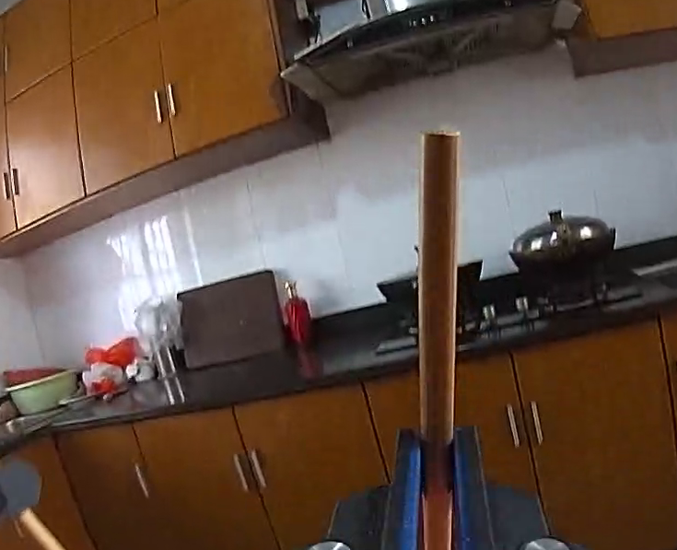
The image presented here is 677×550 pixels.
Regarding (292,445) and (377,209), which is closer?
(292,445)

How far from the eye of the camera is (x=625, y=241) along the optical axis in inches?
67.49

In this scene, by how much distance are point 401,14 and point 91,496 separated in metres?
1.779

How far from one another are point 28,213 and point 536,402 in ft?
6.220

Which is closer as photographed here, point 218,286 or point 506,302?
point 506,302

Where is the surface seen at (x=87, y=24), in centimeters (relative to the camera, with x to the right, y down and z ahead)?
(-97.6, -92.8, 184.2)

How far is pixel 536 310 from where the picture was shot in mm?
1423

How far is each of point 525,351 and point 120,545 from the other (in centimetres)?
148.1

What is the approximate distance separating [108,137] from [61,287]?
35.67 inches

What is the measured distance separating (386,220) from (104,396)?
1187 millimetres

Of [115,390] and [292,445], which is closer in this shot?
[292,445]

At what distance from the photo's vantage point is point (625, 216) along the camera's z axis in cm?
171.1

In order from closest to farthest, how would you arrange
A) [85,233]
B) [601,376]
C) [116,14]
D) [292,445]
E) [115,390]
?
[601,376] < [292,445] < [116,14] < [115,390] < [85,233]

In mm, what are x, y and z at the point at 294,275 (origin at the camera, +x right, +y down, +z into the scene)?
(-160, -1, 2047)

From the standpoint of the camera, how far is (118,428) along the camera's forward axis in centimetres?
163.6

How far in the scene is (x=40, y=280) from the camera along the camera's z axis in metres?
2.437

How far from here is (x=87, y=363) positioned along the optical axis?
7.145 ft

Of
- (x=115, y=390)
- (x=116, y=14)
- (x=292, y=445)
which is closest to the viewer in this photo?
(x=292, y=445)

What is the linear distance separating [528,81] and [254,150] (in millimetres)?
958

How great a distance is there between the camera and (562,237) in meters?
1.432

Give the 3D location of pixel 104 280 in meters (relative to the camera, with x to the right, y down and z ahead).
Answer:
(-1.016, 0.015, 2.313)

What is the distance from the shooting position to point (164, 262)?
2.212 metres

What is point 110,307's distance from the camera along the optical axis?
2.308 meters
